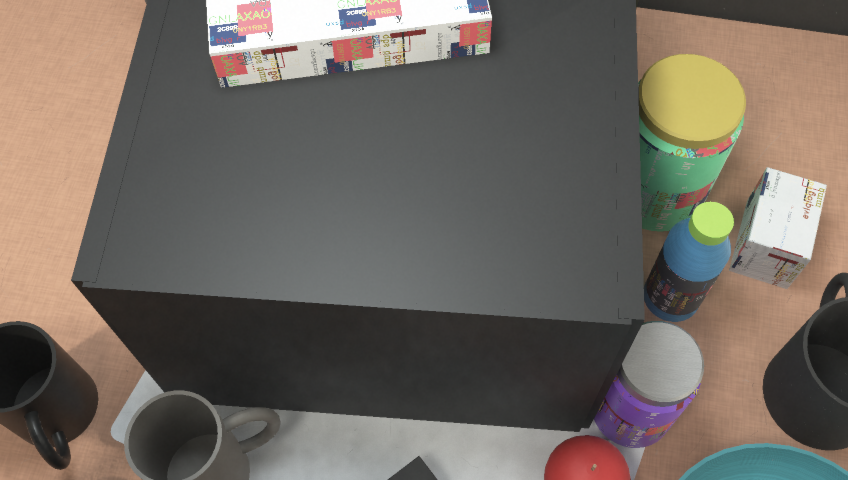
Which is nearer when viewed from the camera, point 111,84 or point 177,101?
point 177,101

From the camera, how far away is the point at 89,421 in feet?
2.535

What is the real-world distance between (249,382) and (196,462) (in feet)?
0.303

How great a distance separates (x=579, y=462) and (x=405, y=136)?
0.901 ft

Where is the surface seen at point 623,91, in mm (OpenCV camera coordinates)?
(134, -100, 635)

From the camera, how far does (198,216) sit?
59.6 cm

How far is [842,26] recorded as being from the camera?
941 millimetres

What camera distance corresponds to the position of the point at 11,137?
35.60 inches

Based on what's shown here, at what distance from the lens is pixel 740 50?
93.9 cm

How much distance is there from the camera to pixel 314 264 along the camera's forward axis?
58.0 cm

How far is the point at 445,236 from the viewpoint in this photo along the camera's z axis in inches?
23.13

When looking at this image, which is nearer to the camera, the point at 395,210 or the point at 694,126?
the point at 395,210

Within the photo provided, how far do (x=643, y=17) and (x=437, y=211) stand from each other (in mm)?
471

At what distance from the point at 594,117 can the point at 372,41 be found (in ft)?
0.508

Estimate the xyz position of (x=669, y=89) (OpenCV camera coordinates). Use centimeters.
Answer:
(19.1, -11.7, 73.7)

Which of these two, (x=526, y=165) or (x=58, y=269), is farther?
(x=58, y=269)

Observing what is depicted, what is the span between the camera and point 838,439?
2.390 feet
